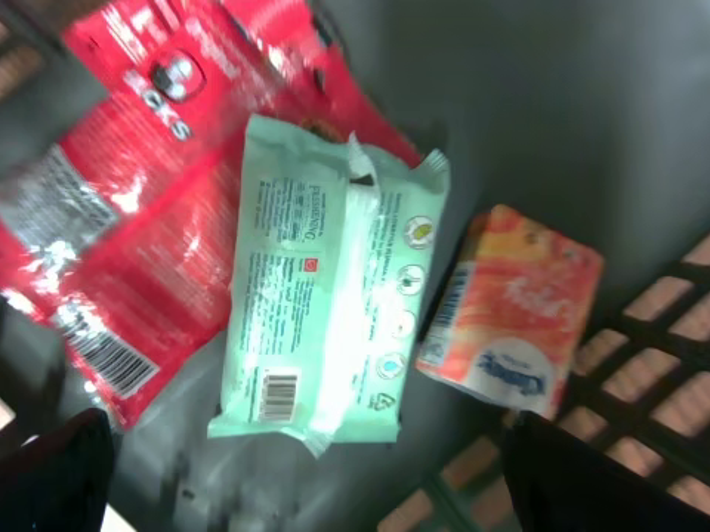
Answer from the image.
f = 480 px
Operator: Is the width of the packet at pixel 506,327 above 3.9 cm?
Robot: Yes.
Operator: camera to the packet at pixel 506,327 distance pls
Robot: 18.9 cm.
